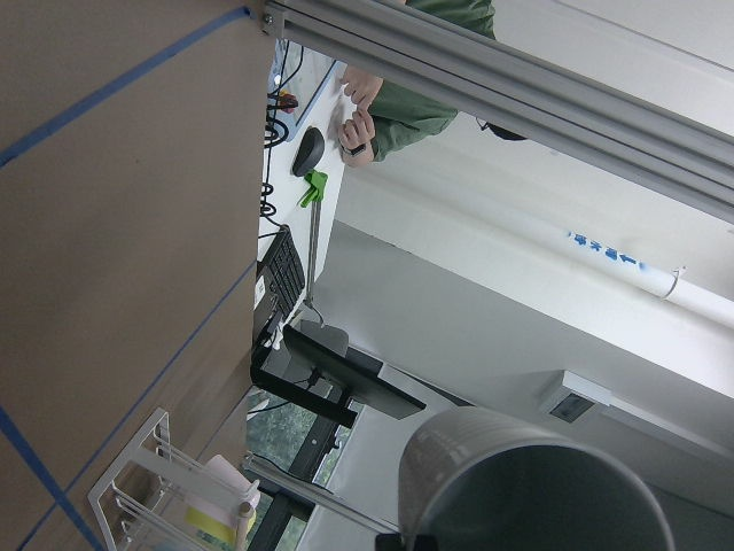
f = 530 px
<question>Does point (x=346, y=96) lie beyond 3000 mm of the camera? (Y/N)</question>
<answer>N</answer>
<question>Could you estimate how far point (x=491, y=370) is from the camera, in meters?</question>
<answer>2.793</answer>
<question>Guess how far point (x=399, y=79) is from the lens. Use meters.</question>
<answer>0.501</answer>
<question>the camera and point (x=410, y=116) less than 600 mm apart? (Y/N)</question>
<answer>N</answer>
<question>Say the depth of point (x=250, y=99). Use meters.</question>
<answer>0.571</answer>
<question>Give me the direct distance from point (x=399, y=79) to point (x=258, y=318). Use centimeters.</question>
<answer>71.4</answer>
